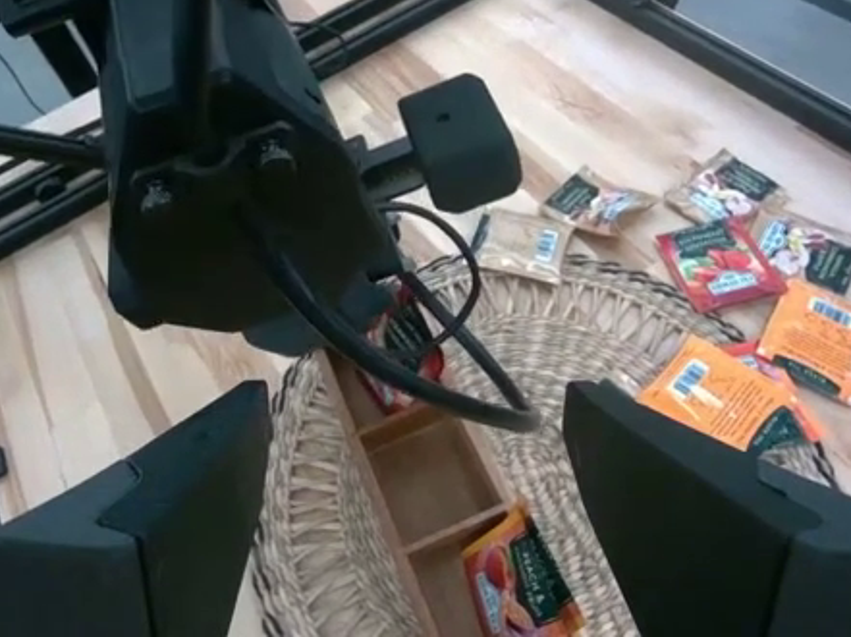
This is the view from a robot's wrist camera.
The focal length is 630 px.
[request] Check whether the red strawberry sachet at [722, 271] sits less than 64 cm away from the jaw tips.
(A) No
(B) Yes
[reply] B
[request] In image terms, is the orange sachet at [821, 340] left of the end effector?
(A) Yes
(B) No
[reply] B
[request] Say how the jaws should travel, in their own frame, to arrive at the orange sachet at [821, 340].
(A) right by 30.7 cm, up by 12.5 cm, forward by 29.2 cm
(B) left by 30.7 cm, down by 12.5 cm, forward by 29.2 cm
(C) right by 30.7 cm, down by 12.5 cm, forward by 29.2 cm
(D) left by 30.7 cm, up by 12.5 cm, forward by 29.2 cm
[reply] C
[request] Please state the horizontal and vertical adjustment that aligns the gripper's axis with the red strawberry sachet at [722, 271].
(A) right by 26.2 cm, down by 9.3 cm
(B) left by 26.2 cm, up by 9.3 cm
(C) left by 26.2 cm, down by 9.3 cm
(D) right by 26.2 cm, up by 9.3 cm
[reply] A
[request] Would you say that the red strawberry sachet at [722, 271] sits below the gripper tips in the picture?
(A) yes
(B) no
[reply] B
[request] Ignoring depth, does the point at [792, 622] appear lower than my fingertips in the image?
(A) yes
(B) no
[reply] A
